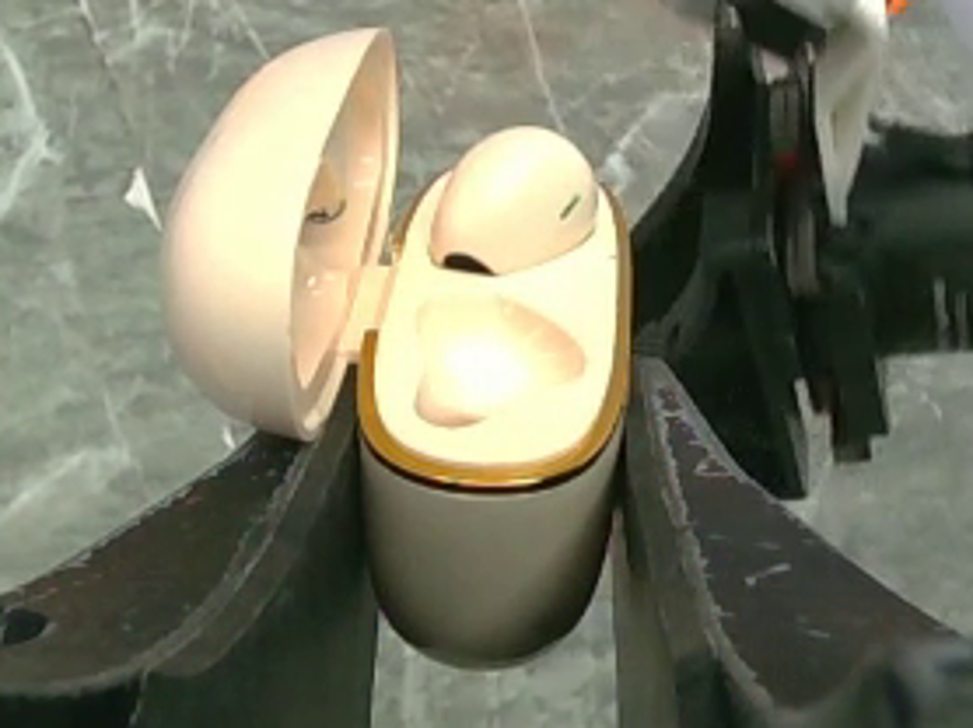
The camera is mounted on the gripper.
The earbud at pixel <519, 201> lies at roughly 13.0 centimeters from the camera.
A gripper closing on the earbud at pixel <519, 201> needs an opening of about 1.5 centimeters.
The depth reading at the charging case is 11.4 centimeters.
